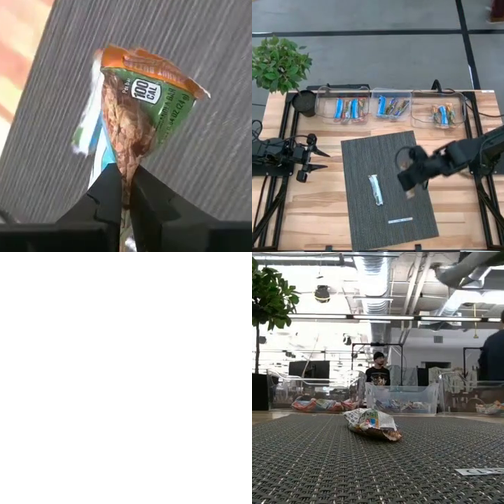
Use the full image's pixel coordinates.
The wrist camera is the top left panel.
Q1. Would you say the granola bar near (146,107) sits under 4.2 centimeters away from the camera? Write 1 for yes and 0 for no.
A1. 0

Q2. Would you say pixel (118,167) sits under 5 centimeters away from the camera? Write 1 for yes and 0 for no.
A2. 0

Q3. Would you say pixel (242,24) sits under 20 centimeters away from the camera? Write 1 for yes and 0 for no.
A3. 0

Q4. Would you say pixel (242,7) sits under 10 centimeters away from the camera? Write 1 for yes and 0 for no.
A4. 0

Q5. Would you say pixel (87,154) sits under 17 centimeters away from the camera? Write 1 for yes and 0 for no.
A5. 0

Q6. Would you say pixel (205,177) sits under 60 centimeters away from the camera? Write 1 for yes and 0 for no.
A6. 1

